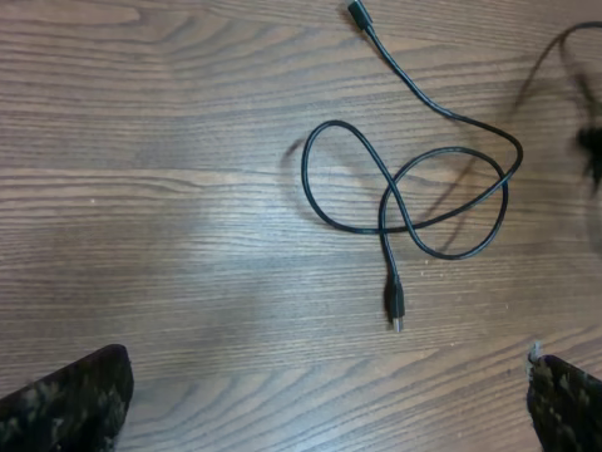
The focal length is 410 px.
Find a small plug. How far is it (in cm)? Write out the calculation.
Location: (394, 294)
Endpoints: (392, 274), (397, 331)
Span in the image = √((397 − 392)² + (331 − 274)²) = 57 px
Real span ≈ 5.1 cm
Distance from the camera = focal length × real span ÷ span in the image = 410 × 5.1 ÷ 57 = 36.7 cm
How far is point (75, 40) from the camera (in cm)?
29.3
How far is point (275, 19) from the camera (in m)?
0.34
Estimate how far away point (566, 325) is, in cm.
41.5
